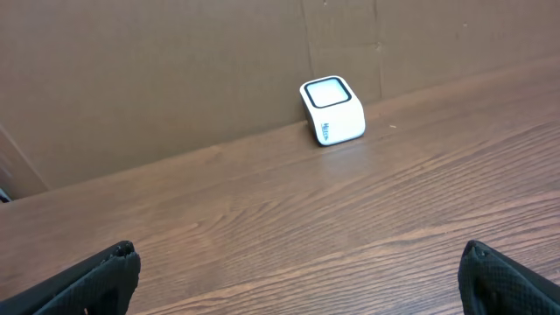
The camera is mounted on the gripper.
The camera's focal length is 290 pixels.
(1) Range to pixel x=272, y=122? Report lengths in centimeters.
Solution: 64.7
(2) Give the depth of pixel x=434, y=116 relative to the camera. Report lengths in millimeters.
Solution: 519
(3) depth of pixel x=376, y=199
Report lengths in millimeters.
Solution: 361
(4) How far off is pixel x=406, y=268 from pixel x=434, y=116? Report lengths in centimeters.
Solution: 34.8
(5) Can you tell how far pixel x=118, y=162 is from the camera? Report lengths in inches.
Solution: 25.6
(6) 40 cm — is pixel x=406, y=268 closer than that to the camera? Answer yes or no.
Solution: yes
